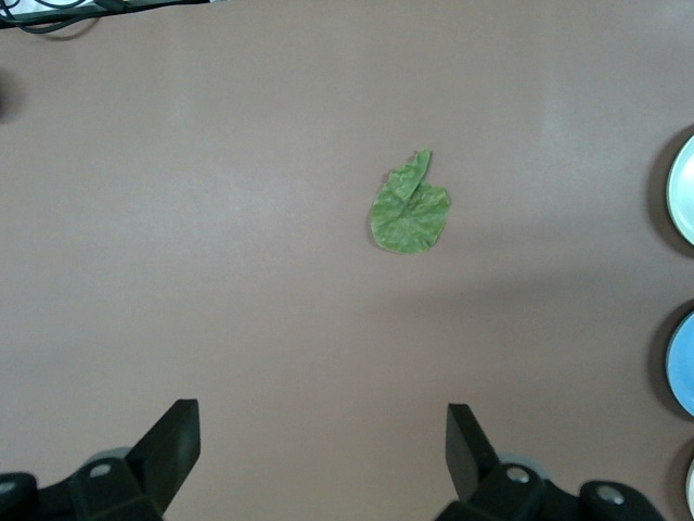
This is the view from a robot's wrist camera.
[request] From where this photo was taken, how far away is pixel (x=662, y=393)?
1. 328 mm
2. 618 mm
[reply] 2
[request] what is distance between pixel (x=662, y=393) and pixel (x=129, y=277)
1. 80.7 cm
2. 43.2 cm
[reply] 1
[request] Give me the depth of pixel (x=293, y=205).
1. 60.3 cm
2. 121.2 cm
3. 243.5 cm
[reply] 1
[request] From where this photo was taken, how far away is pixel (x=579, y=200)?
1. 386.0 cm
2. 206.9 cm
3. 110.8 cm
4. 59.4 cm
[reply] 4
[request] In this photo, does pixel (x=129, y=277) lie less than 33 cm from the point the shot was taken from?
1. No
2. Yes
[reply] 1
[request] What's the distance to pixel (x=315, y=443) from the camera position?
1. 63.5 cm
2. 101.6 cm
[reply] 1
